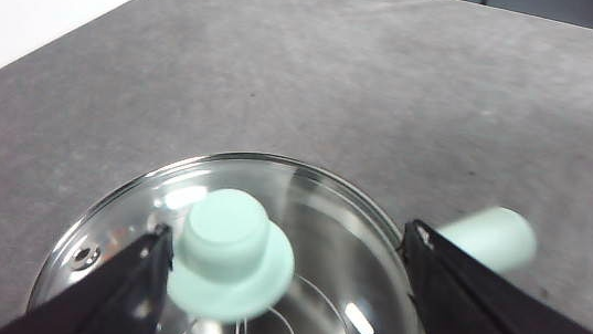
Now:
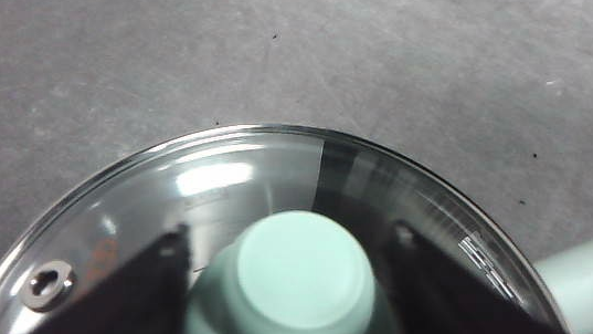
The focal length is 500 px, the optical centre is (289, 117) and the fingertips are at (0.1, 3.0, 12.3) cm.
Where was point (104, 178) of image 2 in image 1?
[114, 196]
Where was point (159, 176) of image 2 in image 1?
[152, 194]
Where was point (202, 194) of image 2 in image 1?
[184, 207]
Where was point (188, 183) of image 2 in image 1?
[173, 199]
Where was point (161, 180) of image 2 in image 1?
[154, 197]
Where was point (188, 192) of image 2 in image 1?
[174, 207]
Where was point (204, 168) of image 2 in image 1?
[184, 188]
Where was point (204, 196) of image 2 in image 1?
[186, 206]
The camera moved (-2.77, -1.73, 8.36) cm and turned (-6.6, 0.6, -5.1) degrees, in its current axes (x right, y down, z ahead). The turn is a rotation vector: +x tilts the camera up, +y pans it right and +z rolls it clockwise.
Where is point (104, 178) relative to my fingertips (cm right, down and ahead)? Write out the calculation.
In image 1: (114, 196)
Lens distortion: small
Without the rotation = (114, 196) rotated by (6.6, -0.6, 5.1) degrees = (106, 122)
Parallax in y = 122 - 178 = -56 px
Pixels from centre = 122 - 117 = 5 px
Depth = (focal length * move down - pixels from centre * move ahead) / parallax = (500 * (-1.73) - 5 * 8.36) / (-56) = (-865 - 41.8) / (-56) = -906.8 / (-56) = 16.2 cm
Right of the camera = (x - centre x) * depth / focal length = (104 - 289) * 16.2 / 500 = -6.0 cm
Down from the camera = (y - centre y) * depth / focal length = (178 - 117) * 16.2 / 500 = 2.0 cm
Offset = (right, down, depth) - fingertips = (-6.0, 2.0, 16.2) - (0.1, 3.0, 12.3) = (-6.1, -1.0, 3.9) cm
Would the fingertips close on that exact spot? no
